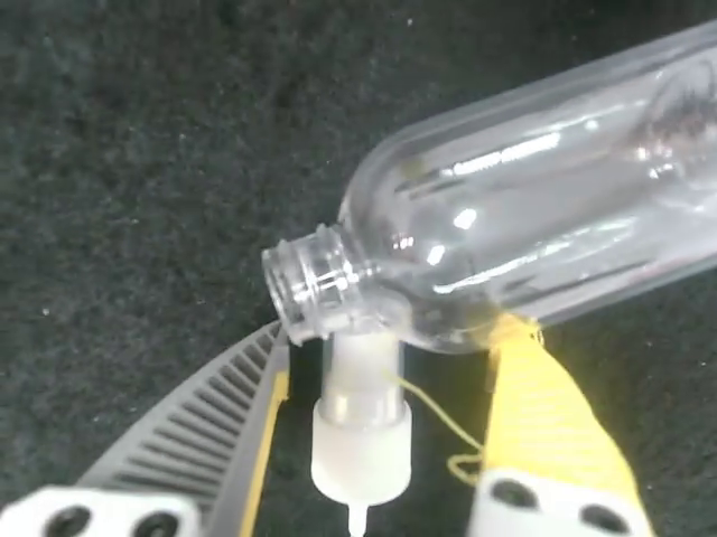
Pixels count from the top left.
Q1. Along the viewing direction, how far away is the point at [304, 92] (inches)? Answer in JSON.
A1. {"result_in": 4.2}

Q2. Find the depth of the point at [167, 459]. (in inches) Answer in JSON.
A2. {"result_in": 3.3}

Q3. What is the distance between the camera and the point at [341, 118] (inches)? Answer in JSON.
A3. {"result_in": 4.3}

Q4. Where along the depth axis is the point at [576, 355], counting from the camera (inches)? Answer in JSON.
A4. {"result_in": 5.4}

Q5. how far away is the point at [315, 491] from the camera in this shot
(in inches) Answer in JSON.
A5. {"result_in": 5.5}

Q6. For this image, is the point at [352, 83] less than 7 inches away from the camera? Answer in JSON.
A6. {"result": true}

